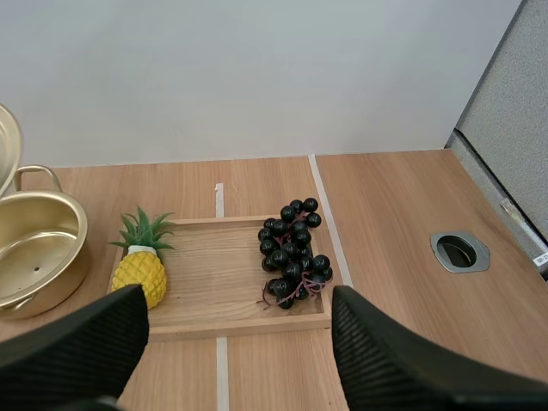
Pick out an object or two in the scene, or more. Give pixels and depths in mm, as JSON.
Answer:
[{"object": "grapes", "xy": [292, 252], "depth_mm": 401}, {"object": "empty pot", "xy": [33, 252], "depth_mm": 444}, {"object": "tray", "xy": [215, 274], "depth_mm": 430}]

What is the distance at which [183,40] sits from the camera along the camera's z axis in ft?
1.416

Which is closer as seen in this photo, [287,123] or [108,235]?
[108,235]

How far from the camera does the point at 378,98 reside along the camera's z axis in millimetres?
532

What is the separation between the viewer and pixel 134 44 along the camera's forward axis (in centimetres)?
42.7

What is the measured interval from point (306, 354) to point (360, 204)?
0.819 ft

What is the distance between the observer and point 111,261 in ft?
1.469

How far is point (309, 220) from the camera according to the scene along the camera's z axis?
44.4cm

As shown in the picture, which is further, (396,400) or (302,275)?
(302,275)

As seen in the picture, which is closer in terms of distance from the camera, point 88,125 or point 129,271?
point 129,271

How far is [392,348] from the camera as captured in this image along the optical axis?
0.235ft

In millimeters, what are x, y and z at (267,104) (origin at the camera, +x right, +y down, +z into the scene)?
(-9, -156, 518)

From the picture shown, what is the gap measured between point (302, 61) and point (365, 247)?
0.911ft

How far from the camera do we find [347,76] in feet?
1.630

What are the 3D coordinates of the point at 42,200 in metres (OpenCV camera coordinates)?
(-0.298, -0.006, 0.429)

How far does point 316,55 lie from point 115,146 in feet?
1.129

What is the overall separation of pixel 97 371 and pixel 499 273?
0.512m

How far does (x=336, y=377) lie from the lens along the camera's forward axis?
1.180ft
